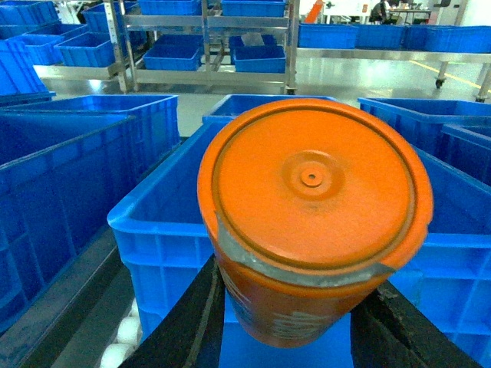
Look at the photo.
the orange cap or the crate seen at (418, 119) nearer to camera The orange cap is nearer the lens.
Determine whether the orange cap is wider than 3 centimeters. Yep.
